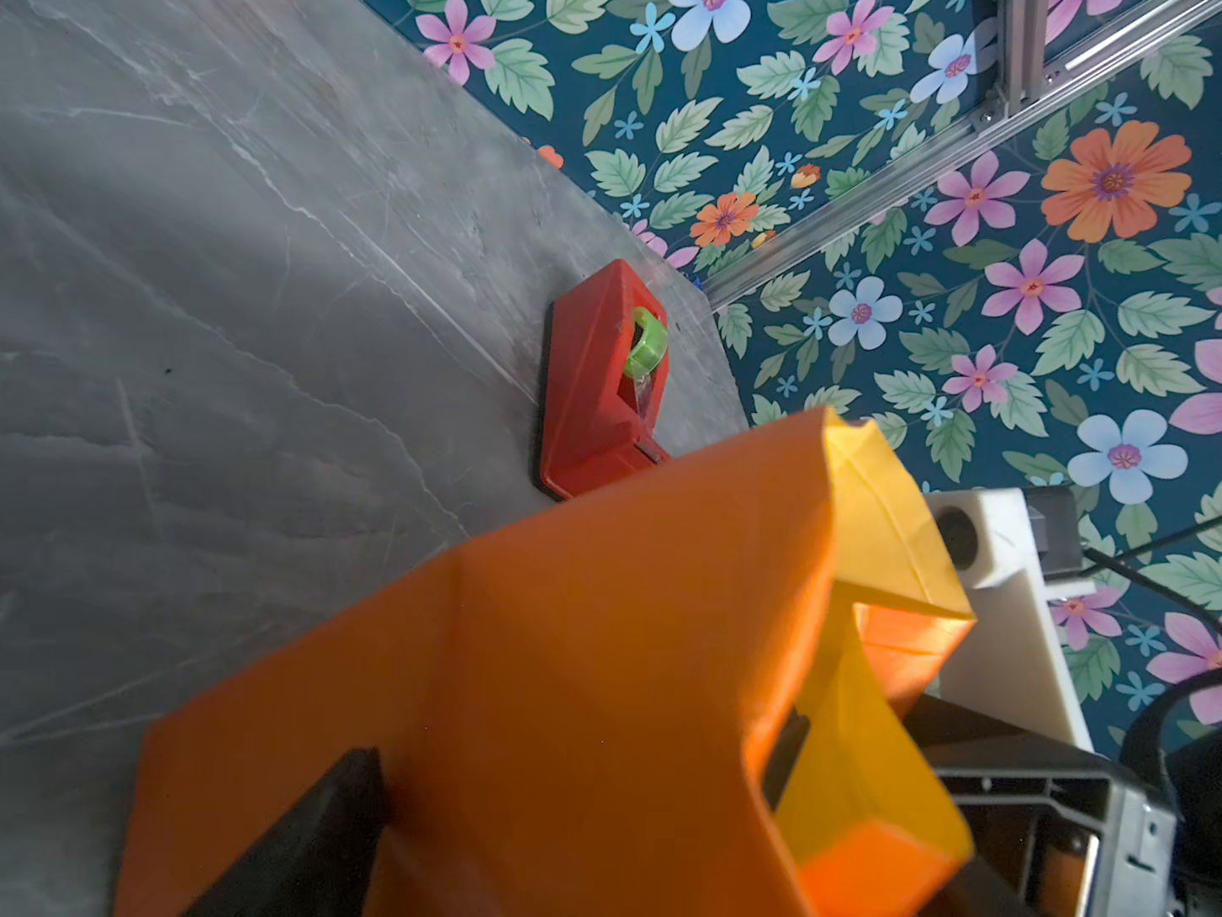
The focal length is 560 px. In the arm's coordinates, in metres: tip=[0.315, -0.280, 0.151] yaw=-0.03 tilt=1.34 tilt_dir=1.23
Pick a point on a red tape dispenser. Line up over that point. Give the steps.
Red tape dispenser: pixel (605, 337)
Going straight down, the gripper lands at: (212, 872)
Error right in the image ≈ 0.090 m
Error up in the image ≈ 0.266 m
Image right, in the arm's axes = (cos(yaw), sin(yaw)) = (cos(-0.03), sin(-0.03)) = (1.000, -0.030)
Image up, in the arm's axes = (-sin(yaw), cos(yaw)) = (0.030, 1.000)
Move = error right × image right + error up × image up = 0.090 × (1.000, -0.030) + 0.266 × (0.030, 1.000) = (0.098, 0.263) m
New position = tip + move = (0.315, -0.280) + (0.098, 0.263) = (0.413, -0.017) m
Length of the move = √(0.098² + 0.263²) = 0.281 m
Lined up to begin with (within 0.02 m)? 0.281 ≥ 0.02, so no
